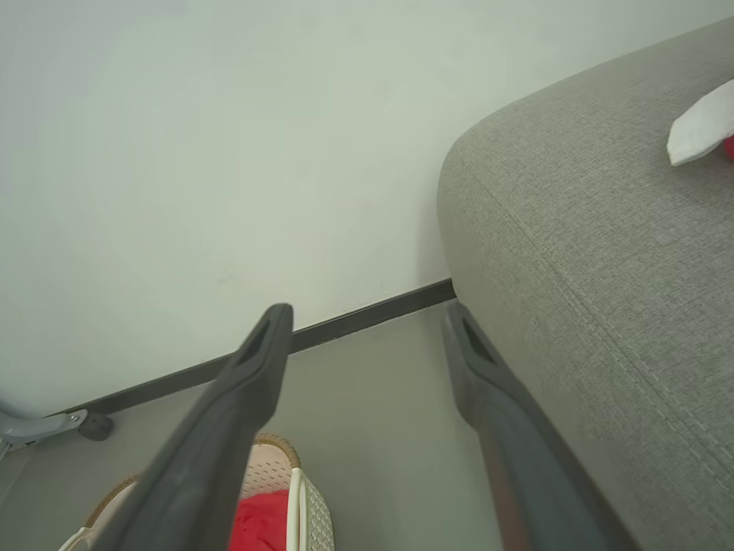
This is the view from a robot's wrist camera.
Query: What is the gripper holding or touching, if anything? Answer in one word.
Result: Nothing
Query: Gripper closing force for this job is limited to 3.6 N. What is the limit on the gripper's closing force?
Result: 3.6 N
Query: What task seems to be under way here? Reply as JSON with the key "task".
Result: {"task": "tidying fabric items into a basket"}
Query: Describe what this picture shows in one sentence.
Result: Two dark gripper fingers are spread open above a grey floor, with a woven-look basket holding something red below, a grey upholstered piece of furniture with a white and red item on it to the right, and a pale wall behind.
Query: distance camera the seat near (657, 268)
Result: roughly 18.3 centimetres
